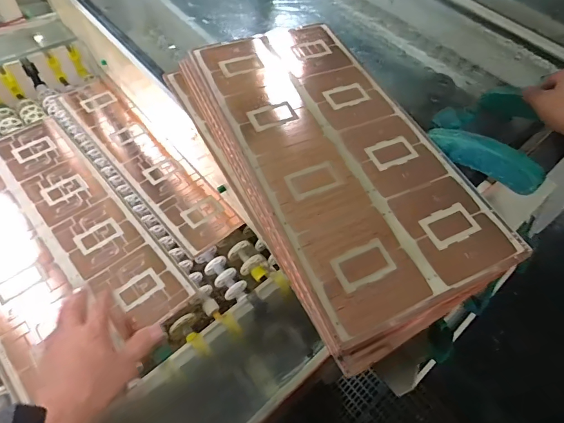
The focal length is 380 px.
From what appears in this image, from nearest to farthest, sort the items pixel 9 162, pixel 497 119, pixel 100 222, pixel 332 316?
1. pixel 332 316
2. pixel 497 119
3. pixel 100 222
4. pixel 9 162

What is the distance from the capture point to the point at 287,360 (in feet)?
1.705

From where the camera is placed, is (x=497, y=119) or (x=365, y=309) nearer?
(x=365, y=309)

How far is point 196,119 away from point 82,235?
27.4cm

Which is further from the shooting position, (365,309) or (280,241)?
(280,241)

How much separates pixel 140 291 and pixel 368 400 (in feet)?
3.710

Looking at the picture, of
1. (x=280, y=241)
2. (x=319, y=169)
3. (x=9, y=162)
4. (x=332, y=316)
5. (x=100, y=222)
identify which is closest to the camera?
(x=332, y=316)

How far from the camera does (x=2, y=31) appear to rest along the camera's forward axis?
2.839 feet

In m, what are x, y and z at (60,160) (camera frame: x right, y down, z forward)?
(-0.403, -0.095, 0.721)

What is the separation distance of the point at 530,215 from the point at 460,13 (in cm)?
46.0

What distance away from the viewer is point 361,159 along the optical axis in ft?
1.575

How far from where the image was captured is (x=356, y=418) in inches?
54.22

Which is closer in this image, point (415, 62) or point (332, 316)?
point (332, 316)

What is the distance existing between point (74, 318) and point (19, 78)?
61.1 centimetres

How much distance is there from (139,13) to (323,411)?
135.7 cm

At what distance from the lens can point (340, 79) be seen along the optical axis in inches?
23.55

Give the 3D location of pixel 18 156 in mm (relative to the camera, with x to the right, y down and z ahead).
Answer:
(-479, -103, 724)

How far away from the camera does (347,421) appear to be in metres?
1.374

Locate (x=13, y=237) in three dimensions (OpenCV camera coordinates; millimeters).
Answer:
(-421, 39, 633)

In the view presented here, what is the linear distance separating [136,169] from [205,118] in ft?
0.806

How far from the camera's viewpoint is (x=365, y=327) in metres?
0.368

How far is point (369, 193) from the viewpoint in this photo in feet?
1.472

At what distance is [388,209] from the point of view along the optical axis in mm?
437
